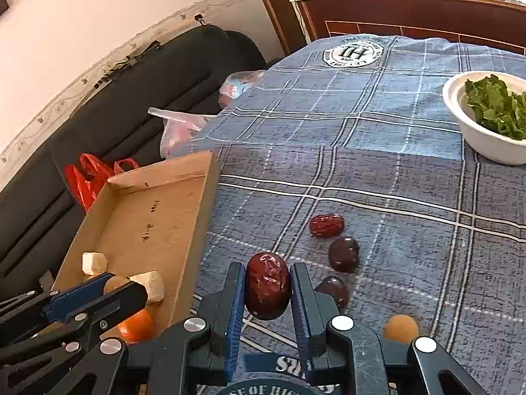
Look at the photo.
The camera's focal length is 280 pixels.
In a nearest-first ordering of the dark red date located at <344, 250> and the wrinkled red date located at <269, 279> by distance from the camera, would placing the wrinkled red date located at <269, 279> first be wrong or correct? Correct
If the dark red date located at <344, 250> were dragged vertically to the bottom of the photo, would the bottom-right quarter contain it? Yes
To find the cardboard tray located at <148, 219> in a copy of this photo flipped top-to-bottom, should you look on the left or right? Left
